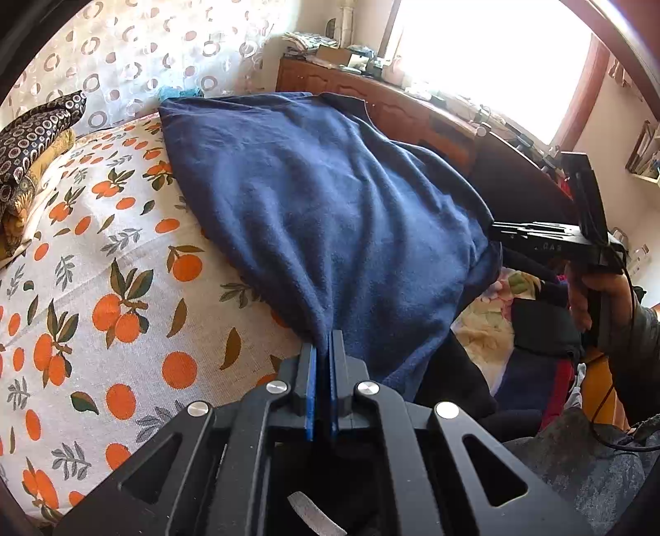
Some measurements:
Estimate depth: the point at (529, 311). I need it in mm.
477 mm
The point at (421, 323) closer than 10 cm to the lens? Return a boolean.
False
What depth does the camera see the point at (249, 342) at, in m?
0.132 m
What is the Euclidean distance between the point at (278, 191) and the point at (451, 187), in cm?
20.4 cm
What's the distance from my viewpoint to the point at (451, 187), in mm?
262 mm
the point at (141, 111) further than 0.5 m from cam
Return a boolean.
True
